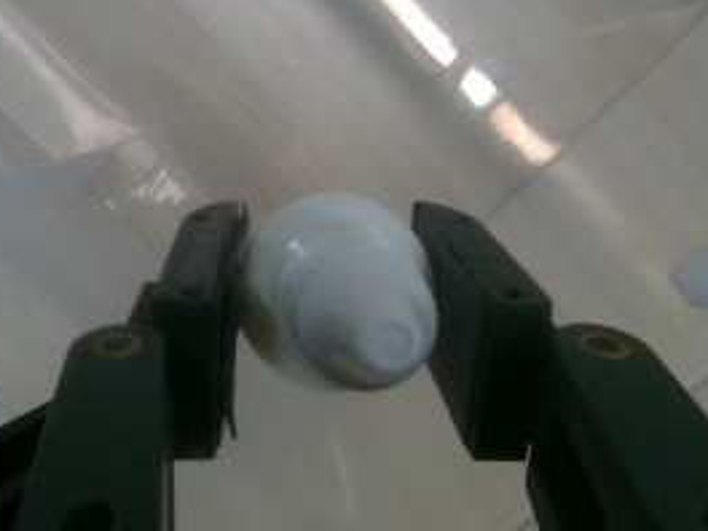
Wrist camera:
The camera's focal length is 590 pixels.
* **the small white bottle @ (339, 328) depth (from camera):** 0.074 m
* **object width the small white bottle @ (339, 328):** 0.026 m
